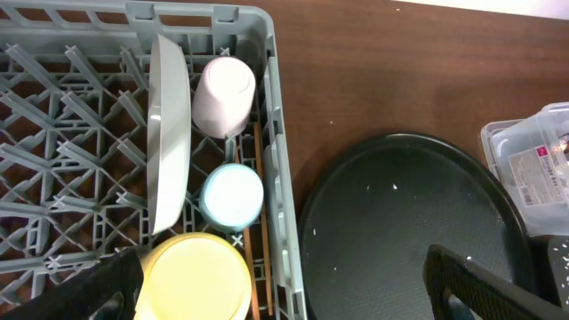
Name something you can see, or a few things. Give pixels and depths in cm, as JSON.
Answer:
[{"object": "pink cup", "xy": [225, 93], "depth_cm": 30.4}, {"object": "rack", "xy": [80, 133], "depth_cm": 35.7}]

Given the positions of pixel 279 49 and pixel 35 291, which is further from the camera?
pixel 279 49

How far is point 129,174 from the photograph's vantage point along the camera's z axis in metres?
0.348

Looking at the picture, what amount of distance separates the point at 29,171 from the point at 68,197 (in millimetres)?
67

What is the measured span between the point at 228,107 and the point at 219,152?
9.4 centimetres

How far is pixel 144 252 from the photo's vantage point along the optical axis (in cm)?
32.7

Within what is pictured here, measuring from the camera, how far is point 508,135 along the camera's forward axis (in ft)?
1.508

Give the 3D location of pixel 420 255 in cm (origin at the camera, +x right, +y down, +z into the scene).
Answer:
(19.4, 13.6, 41.0)

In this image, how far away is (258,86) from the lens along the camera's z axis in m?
0.409

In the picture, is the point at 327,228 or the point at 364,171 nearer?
the point at 327,228

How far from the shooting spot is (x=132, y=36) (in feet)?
1.171

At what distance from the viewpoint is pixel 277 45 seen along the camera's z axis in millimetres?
459

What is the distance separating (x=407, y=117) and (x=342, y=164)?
14.9 centimetres

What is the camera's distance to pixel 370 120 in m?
0.455

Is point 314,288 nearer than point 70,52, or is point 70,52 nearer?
point 70,52

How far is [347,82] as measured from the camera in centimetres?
46.7

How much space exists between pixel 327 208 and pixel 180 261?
21.4 centimetres

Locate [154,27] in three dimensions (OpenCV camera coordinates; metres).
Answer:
(-0.160, -0.163, 0.351)
